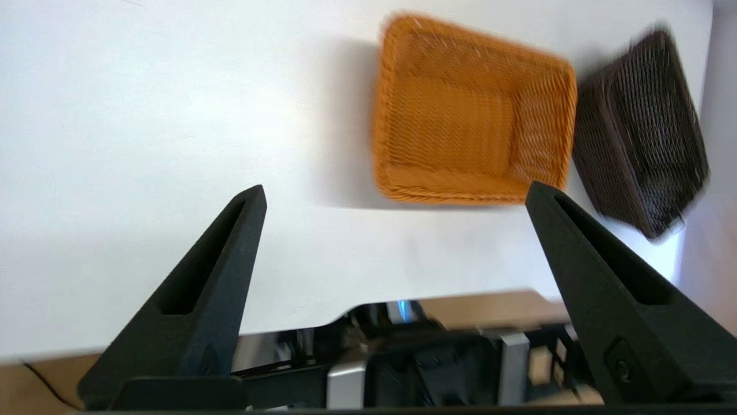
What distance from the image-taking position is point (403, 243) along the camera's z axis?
516 millimetres

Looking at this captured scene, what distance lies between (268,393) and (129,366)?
458mm

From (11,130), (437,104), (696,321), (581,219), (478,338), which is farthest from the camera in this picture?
(478,338)

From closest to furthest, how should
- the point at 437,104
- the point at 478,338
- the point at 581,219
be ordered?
1. the point at 581,219
2. the point at 437,104
3. the point at 478,338

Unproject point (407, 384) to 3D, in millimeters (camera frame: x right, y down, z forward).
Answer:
(51, 263, 565)

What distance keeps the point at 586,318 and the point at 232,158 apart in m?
0.391

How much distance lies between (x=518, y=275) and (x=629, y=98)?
360 mm

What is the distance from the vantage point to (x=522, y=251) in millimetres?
620

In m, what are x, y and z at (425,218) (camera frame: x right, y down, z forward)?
(0.073, 0.009, 0.529)

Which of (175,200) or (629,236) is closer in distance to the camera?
(175,200)

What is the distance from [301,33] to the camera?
431mm

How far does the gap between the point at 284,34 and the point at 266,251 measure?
249 mm

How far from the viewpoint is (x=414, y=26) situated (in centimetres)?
39.4

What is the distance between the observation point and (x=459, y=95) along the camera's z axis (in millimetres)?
521

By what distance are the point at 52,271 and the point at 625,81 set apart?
0.811 meters

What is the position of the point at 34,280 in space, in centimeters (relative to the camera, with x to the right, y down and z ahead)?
(-32.0, 6.4, 34.7)

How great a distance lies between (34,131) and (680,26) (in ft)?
3.446

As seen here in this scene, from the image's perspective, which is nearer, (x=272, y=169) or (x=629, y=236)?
(x=272, y=169)

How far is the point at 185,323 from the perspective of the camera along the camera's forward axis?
0.072 metres

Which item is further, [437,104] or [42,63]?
[437,104]

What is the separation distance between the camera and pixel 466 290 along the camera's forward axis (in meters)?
0.574

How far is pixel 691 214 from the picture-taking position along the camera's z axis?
2.652 feet

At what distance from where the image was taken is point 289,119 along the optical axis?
43.3cm
